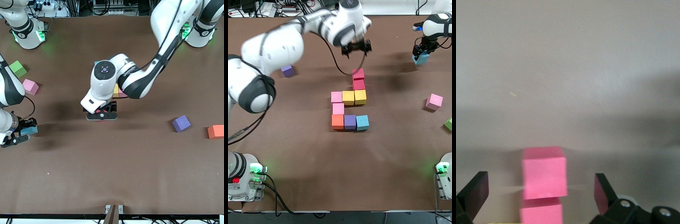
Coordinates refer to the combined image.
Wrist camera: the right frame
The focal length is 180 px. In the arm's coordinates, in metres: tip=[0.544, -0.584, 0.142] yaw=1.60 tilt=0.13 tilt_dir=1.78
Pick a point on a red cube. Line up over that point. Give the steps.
Red cube: pixel (544, 172)
Going straight down, the gripper lands at: (537, 153)
Gap right in the image ~ 0.007 m
Gap up in the image ~ -0.022 m
Image right, in the arm's axes = (cos(yaw), sin(yaw)) = (cos(1.60), sin(1.60)) = (-0.029, 1.000)
Image up, in the arm's axes = (-sin(yaw), cos(yaw)) = (-1.000, -0.029)
Move = gap right * image right + gap up * image up = 0.007 * (-0.029, 1.000) + (-0.022) * (-1.000, -0.029) = (0.022, 0.008) m
Target = tip + move = (0.544, -0.584) + (0.022, 0.008) = (0.566, -0.576) m
Distance to move = sqrt(0.022**2 + 0.008**2) = 0.023 m
Lined up already (within 0.02 m)? 0.023 >= 0.02, so no
